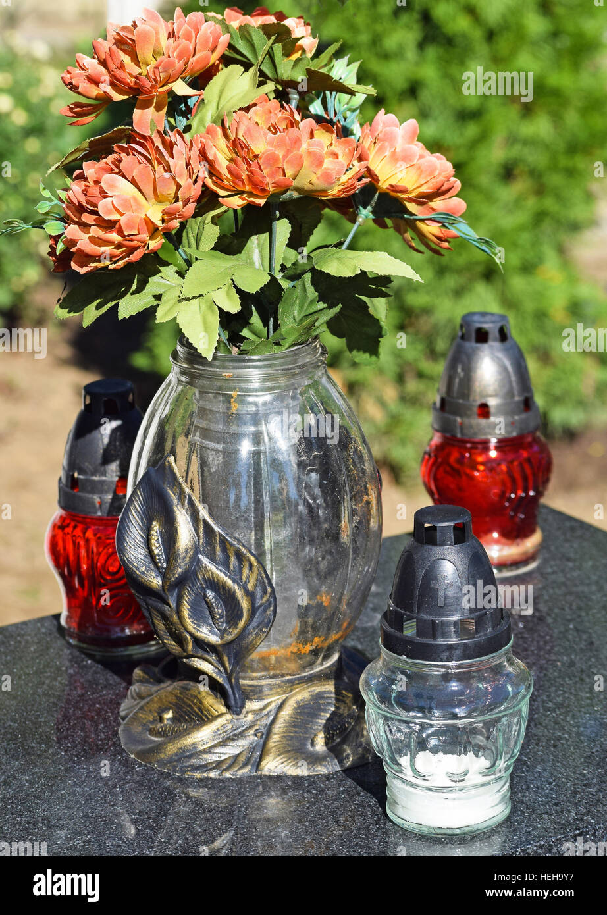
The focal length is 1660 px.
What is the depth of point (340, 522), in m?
1.005
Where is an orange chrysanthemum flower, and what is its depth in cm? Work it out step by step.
Pixel: (278, 155)
Edges: (198, 148), (365, 163)
Size in the image = sqrt((365 - 198)^2 + (163 - 148)^2) = 168 px
True size ≈ 9.4 cm
Depth = focal length * true size / size in the image = 1660 * 9.4 / 168 = 92.9 cm
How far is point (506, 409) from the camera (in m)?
1.251
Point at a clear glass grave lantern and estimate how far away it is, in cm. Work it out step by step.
Pixel: (446, 684)
Edges: (443, 505), (449, 832)
Size in the image = sqrt((449 - 443)^2 + (832 - 505)^2) = 327 px
True size ≈ 18.5 cm
Depth = focal length * true size / size in the image = 1660 * 18.5 / 327 = 93.9 cm
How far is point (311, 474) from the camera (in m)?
0.989
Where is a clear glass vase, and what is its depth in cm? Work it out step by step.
Pixel: (278, 488)
Edges: (184, 339), (338, 655)
Size in the image = sqrt((338 - 184)^2 + (655 - 339)^2) = 352 px
True size ≈ 21.1 cm
Depth = focal length * true size / size in the image = 1660 * 21.1 / 352 = 99.5 cm
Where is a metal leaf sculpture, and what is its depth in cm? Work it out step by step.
Pixel: (193, 578)
Edges: (142, 478), (243, 706)
Size in the image = sqrt((243 - 142)^2 + (706 - 478)^2) = 249 px
True size ≈ 14.9 cm
Depth = focal length * true size / size in the image = 1660 * 14.9 / 249 = 99.3 cm
